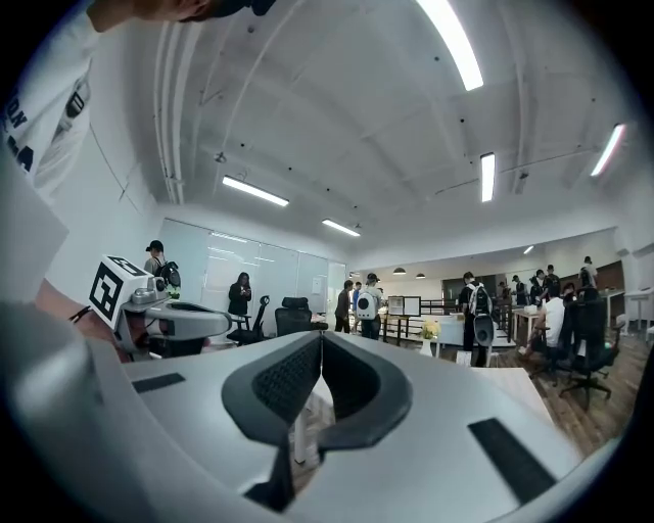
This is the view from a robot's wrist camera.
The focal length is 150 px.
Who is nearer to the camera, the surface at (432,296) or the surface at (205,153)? The surface at (205,153) is closest.
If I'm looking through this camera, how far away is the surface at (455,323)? Approximately 2.10 meters.
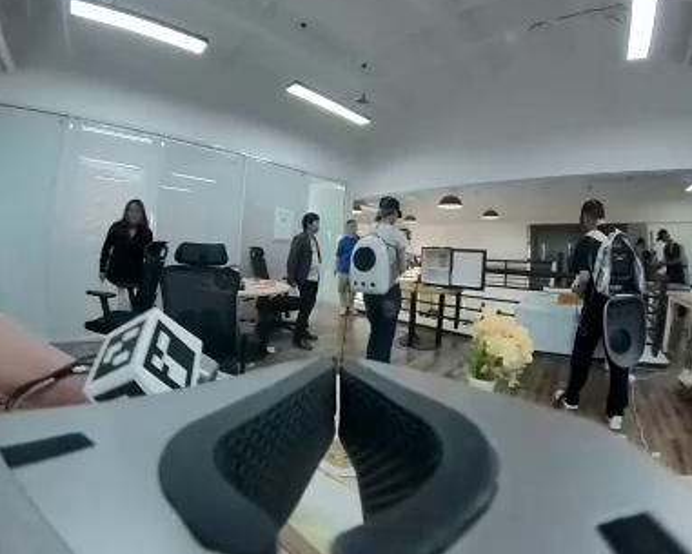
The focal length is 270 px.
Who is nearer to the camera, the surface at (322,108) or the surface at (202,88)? The surface at (202,88) is closest.
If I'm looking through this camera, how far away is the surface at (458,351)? Approximately 3.20 meters.
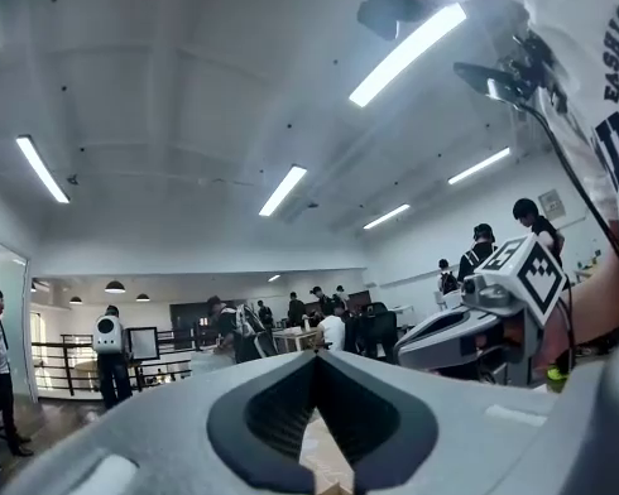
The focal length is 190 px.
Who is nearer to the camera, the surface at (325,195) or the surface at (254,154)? The surface at (254,154) is closest.
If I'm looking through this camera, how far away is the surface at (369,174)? Approximately 3.58 meters.
